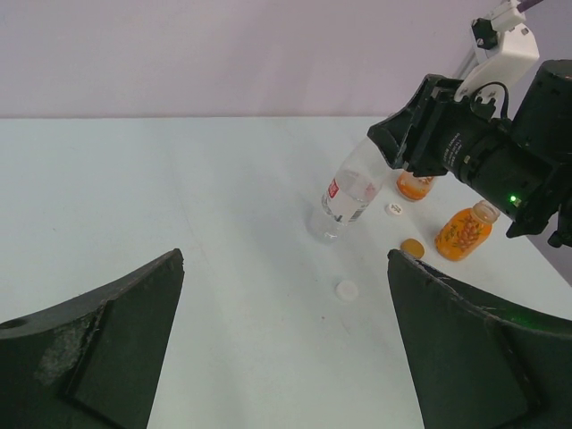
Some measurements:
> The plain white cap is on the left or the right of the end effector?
right
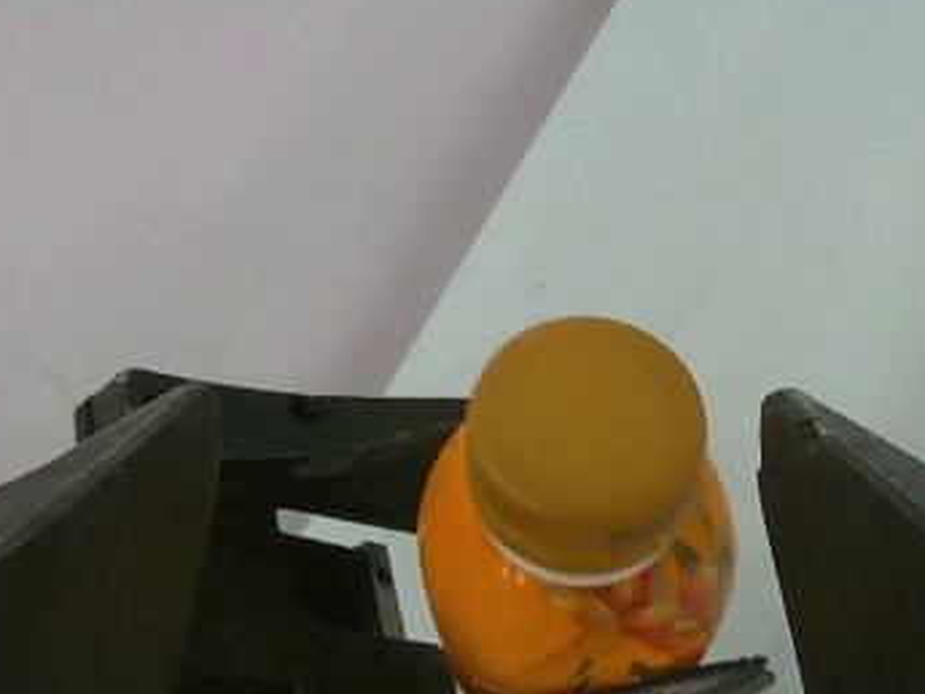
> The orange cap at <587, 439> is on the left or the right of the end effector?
right
